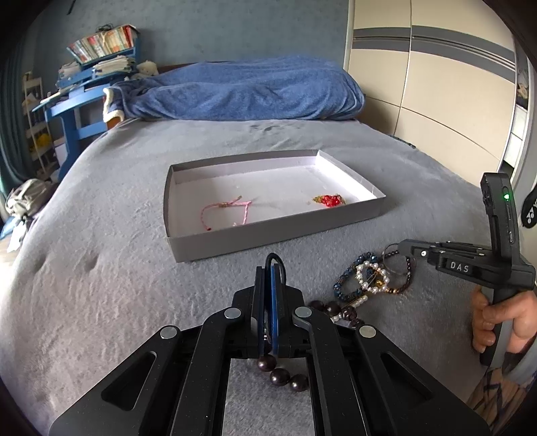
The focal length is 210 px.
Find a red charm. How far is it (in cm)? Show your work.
Location: (329, 200)
Edge pixels: (315, 202), (343, 199)
Size in the image = sqrt((343 - 315)^2 + (202 - 199)^2) = 28 px
Real size: about 4.2 cm
Distance = focal length * real size / size in the image = 210 * 4.2 / 28 = 31.5 cm
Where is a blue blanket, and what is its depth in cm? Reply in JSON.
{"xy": [291, 87], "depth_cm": 92.0}
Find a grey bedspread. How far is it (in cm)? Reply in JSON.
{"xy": [99, 280], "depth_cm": 16.1}
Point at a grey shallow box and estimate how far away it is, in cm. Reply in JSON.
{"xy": [280, 182], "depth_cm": 34.5}
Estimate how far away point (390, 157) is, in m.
0.561
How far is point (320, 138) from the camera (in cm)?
62.1
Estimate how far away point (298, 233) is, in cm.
23.5
